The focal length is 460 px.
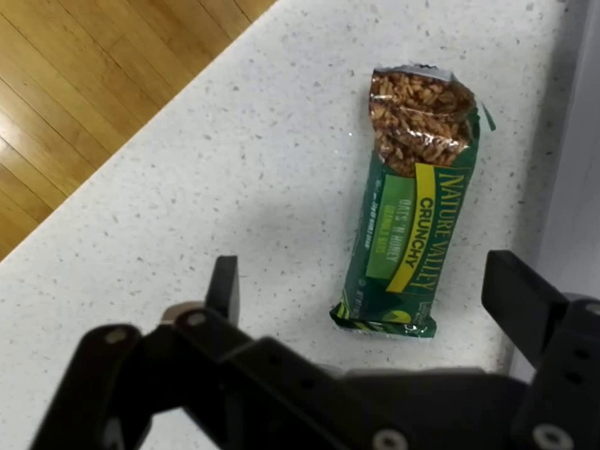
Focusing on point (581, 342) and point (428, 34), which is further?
point (428, 34)

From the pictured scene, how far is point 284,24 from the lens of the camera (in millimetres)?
191

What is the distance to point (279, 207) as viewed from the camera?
0.228 meters

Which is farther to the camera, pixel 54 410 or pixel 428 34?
pixel 428 34

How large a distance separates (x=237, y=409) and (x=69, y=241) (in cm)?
18.2

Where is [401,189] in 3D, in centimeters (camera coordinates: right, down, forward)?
(4.4, -1.5, 20.0)

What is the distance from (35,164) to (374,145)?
1162 millimetres

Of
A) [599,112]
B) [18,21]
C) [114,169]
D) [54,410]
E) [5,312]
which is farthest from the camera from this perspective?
[18,21]

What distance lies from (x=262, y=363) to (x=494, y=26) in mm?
175

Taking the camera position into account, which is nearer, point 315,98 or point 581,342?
point 581,342

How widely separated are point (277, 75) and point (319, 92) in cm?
2.0

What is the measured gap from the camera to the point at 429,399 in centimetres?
8.9

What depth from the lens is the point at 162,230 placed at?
233 millimetres

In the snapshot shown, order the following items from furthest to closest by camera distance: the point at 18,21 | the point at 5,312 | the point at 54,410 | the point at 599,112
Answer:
the point at 18,21, the point at 5,312, the point at 599,112, the point at 54,410

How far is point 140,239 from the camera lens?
9.27 inches

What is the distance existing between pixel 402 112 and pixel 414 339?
128mm

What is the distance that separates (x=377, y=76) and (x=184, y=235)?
0.402 ft

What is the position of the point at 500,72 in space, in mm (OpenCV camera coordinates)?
(86, -66, 201)

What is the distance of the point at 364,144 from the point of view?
0.214 m

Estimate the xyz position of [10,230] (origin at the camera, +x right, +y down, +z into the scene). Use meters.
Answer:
(-0.791, 0.014, 1.207)

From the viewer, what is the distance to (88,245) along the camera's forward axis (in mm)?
237

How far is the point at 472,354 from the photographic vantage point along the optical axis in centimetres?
27.0

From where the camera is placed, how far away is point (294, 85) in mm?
202
